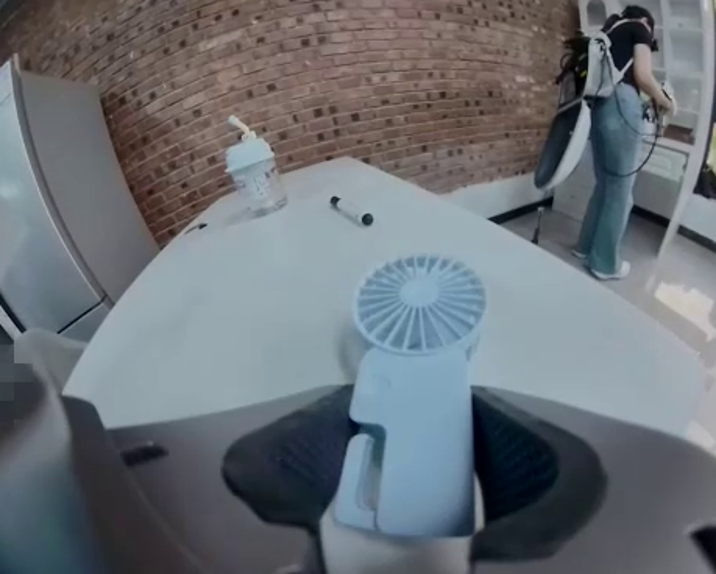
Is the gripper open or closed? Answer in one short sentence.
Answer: The gripper is closed around the object it is holding.
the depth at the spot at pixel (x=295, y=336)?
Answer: 18.4 cm
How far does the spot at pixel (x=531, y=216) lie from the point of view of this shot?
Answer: 161.8 cm
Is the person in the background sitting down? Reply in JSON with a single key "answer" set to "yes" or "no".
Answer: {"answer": "no"}
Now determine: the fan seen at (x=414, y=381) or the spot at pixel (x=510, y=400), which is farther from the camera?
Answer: the fan seen at (x=414, y=381)
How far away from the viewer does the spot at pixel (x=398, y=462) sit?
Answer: 8.4 cm
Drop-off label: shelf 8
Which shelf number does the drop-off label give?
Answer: Shelf 8
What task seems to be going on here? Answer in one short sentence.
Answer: A handheld fan is being picked up from or placed on a white table.
